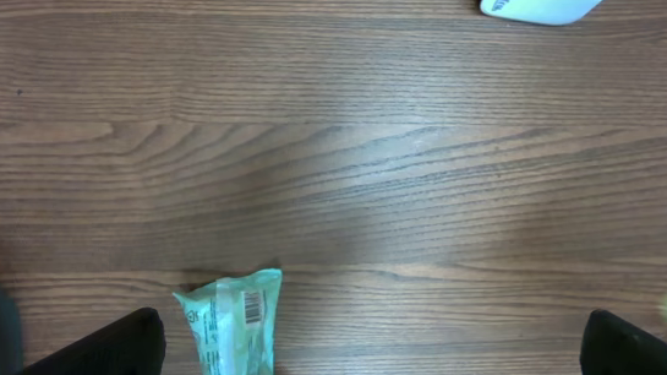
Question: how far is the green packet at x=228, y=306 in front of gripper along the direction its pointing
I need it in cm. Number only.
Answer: 16.6

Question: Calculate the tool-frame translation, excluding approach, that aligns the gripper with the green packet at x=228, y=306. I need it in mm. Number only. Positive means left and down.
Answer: +108, +144

